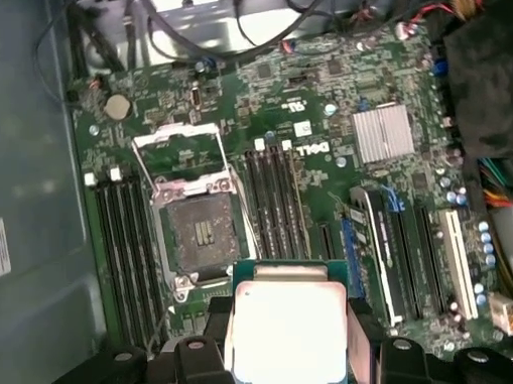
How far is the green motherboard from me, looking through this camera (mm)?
331
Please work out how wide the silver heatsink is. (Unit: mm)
44
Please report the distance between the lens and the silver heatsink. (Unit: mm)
326
